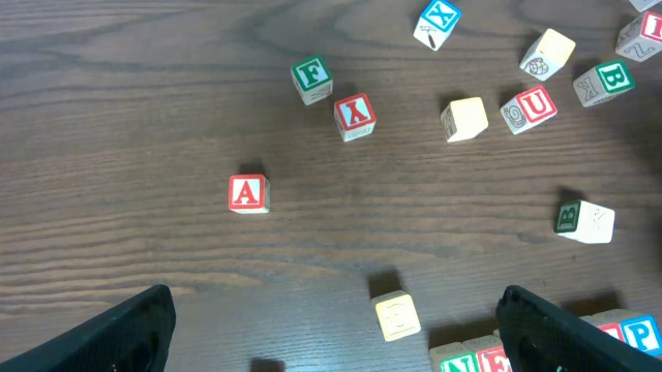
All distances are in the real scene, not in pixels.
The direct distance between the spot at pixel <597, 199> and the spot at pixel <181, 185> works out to 402 millimeters.
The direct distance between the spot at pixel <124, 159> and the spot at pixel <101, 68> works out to 104 millimeters.
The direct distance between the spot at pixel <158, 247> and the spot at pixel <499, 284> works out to 316 millimeters.
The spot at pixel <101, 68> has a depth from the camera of 344 millimeters.
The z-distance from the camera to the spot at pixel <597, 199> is 322 millimeters.
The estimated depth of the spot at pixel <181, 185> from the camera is 321 millimeters.
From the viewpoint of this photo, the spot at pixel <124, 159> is 325 millimeters away.
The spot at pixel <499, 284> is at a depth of 306 millimeters.
